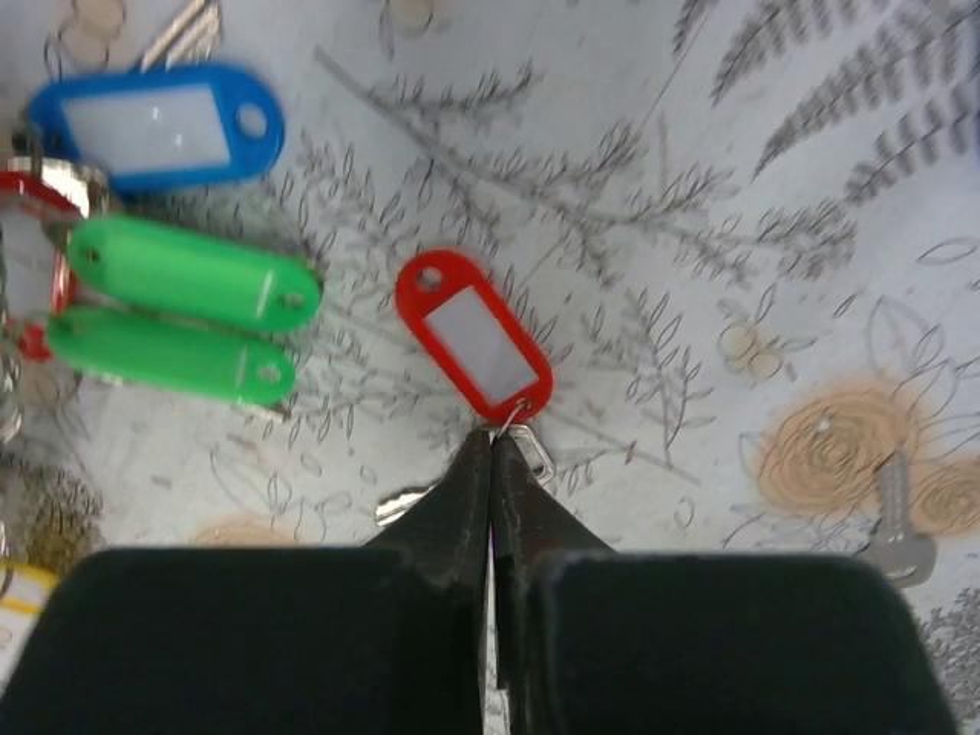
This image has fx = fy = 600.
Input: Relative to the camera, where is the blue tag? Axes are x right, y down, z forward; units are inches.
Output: (-2.4, -2.0, 4.7)
